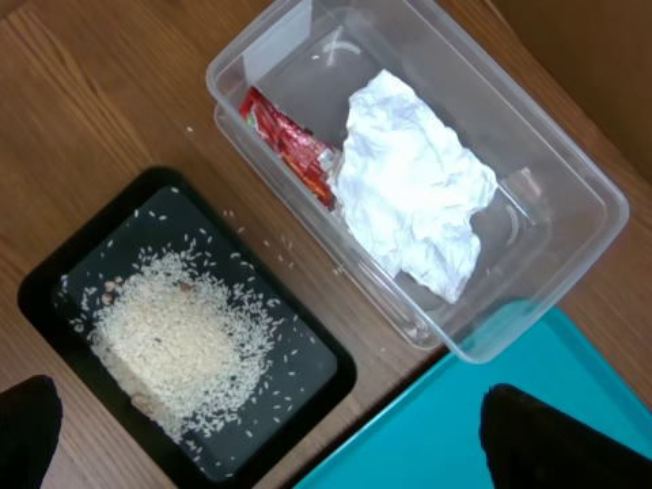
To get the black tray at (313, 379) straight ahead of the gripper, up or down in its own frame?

down

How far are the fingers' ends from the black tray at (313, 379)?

13.6 inches

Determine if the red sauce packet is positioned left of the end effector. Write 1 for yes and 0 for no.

0

